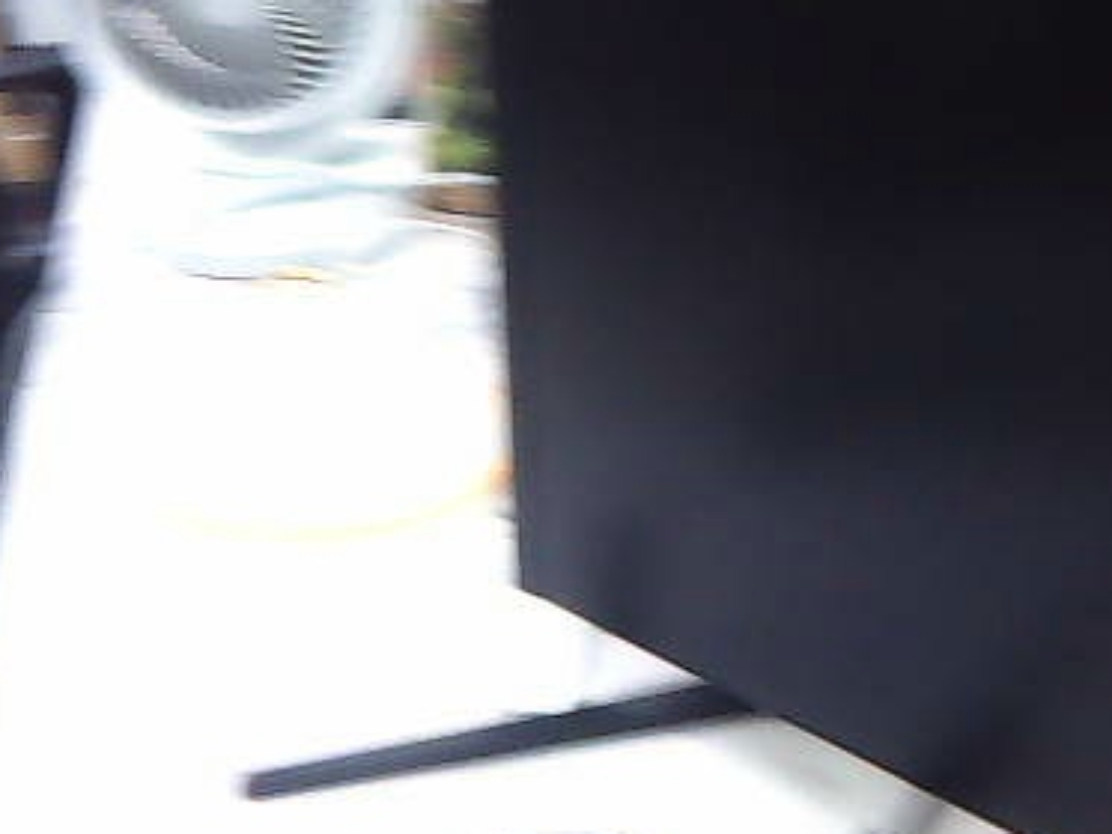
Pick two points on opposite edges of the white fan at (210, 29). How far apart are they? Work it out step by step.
Physical span ≈ 21.2 cm
Edges: (83, 31), (414, 27)
Span in pixels = √((414 - 83)² + (31 - 27)²) = 331 px
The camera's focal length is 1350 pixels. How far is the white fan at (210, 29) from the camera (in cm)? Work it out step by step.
Depth = focal length · physical span / span in pixels = 1350 · 21.2 / 331 = 86.5 cm
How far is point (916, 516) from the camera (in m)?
0.409
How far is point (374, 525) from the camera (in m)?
0.542
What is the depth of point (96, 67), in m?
0.911
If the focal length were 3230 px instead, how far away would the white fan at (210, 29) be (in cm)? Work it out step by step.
Depth = focal length · physical span / span in pixels = 3230 · 21.2 / 331 = 206.9 cm
